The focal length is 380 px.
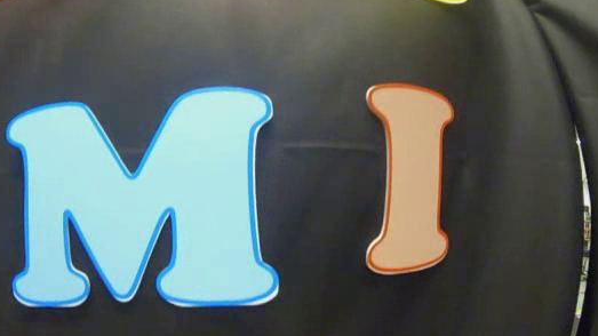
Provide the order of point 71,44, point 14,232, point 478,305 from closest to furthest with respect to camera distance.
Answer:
point 14,232 < point 71,44 < point 478,305

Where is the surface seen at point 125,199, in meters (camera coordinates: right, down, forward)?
(-0.198, 0.034, 0.383)

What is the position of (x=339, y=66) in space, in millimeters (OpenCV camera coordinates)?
(61, -164, 496)

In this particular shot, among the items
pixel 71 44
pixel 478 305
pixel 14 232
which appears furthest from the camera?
pixel 478 305

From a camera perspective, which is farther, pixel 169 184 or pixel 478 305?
pixel 478 305

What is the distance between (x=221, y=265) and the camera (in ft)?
1.296

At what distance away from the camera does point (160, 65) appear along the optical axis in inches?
17.25

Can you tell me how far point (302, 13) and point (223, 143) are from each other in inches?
10.70

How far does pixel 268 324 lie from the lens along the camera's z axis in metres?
0.422

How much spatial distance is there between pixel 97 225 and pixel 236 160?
0.185 m

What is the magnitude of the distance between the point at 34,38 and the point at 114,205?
0.334 meters

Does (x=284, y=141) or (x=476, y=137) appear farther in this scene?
(x=476, y=137)

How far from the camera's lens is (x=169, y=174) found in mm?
399

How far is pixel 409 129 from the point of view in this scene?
50.9cm

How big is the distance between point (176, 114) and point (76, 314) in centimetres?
31.4

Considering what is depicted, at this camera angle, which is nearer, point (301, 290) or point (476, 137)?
point (301, 290)

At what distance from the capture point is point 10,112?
14.92 inches

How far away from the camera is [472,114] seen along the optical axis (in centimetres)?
55.5

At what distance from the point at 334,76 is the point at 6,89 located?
0.451 metres

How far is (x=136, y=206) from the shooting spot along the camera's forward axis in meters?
0.384

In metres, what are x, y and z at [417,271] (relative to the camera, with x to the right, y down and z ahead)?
(0.184, 0.161, 0.506)

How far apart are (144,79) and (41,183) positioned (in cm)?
19.8

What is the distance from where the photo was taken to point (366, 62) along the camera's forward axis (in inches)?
20.07
